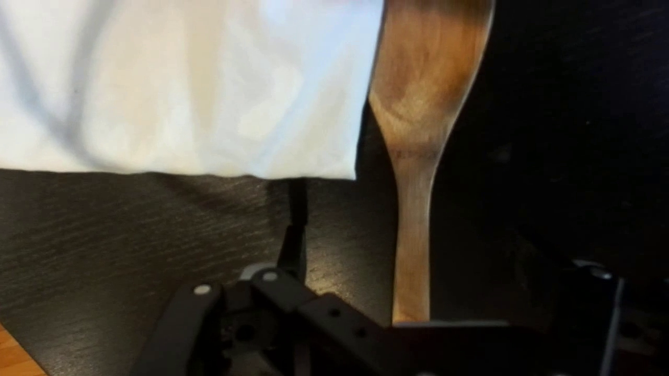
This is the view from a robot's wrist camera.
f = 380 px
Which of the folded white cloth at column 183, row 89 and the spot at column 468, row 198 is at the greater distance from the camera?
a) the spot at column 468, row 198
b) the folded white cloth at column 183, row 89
a)
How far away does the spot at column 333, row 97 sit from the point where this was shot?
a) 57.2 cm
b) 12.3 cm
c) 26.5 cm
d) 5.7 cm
b)
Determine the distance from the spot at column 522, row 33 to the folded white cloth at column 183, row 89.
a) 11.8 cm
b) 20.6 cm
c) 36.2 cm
a)
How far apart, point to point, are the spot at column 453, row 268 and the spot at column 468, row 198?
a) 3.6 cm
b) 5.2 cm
a)
